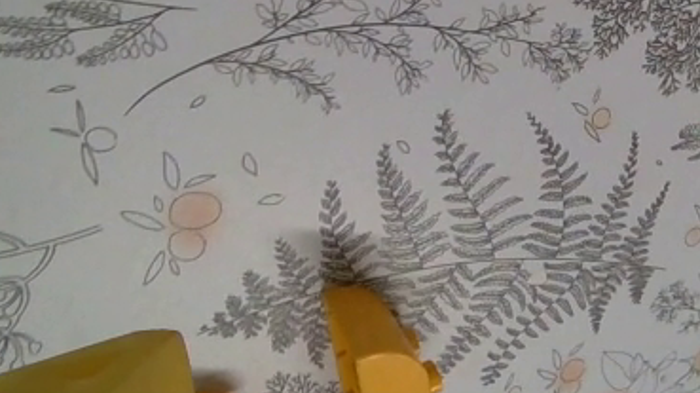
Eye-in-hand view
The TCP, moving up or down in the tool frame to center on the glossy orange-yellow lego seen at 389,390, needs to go nine centimetres down.
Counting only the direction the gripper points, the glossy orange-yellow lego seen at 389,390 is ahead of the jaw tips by seven centimetres.
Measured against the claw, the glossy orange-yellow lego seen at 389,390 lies left.
